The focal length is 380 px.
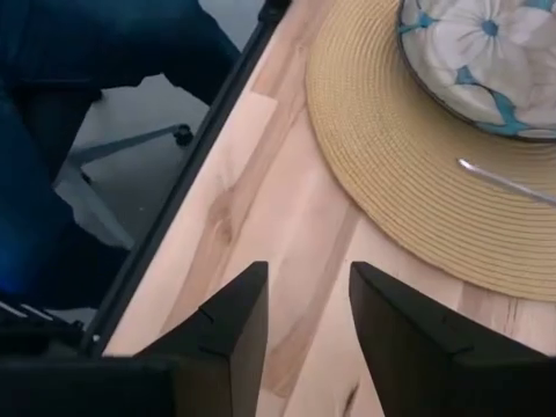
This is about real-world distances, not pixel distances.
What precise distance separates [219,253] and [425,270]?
0.161 m

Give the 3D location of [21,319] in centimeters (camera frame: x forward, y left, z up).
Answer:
(34.9, 24.3, -10.5)

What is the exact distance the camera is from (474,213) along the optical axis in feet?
0.970

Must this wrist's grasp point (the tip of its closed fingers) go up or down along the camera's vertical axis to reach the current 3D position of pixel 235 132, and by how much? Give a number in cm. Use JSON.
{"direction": "up", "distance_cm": 8.8}

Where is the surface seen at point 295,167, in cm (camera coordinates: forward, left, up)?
(32.2, -1.5, 3.5)

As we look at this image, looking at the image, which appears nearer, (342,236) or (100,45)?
(342,236)

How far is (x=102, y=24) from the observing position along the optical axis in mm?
586

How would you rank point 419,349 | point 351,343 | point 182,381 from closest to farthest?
point 182,381 → point 419,349 → point 351,343

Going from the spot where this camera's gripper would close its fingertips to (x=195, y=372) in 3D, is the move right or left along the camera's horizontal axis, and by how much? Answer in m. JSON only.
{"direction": "left", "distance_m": 0.018}

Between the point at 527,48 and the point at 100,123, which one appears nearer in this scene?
the point at 527,48

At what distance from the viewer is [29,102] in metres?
0.602

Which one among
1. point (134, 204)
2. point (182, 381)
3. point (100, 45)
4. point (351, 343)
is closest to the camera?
point (182, 381)

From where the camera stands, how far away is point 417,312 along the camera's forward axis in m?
0.073

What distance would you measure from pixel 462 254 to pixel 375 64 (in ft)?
0.613

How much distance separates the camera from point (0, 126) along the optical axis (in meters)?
0.516

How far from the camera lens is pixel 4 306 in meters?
0.371

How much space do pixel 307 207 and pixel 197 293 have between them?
0.366ft

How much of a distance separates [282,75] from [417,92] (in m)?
0.124

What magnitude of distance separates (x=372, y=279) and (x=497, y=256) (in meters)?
0.241

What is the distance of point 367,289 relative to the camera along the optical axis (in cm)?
8.9

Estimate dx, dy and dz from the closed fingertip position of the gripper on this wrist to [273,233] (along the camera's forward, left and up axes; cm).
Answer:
(19.5, 1.3, 0.0)

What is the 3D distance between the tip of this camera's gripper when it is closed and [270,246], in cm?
19.3

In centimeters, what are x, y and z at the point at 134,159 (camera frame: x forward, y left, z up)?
(123.2, 47.2, 16.2)

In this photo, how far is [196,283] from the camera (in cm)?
29.7

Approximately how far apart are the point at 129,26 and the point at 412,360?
0.679 m

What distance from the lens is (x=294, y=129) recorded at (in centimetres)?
33.5

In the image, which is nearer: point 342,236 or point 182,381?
point 182,381
